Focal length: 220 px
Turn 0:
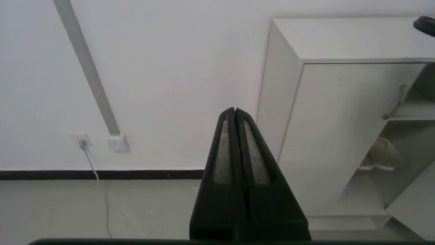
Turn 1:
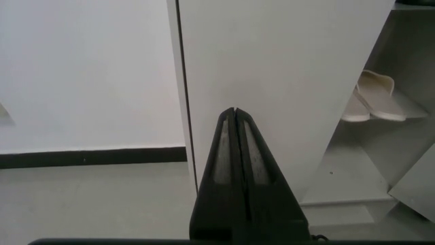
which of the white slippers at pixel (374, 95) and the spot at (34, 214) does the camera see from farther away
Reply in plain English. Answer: the spot at (34, 214)
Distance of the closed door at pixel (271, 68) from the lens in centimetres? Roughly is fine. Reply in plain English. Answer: About 30 cm.
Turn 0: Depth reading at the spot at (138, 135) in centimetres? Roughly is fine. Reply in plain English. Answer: It's roughly 98 cm from the lens.
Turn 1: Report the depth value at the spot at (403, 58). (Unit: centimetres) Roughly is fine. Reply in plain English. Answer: The camera is 54 cm from the spot at (403, 58).
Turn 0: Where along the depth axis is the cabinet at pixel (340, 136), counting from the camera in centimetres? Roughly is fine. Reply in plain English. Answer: Roughly 59 cm.
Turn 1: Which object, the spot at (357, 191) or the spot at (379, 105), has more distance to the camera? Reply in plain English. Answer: The farther one is the spot at (357, 191).
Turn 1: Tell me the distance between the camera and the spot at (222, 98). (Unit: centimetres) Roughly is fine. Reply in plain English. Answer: Somewhere near 32 cm.
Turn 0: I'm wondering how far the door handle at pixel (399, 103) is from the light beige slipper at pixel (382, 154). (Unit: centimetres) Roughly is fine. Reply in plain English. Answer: roughly 39 cm
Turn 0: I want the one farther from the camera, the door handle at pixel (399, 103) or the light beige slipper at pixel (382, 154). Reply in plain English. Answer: The light beige slipper.
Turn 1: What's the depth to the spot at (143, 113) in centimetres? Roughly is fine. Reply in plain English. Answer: 70 cm.
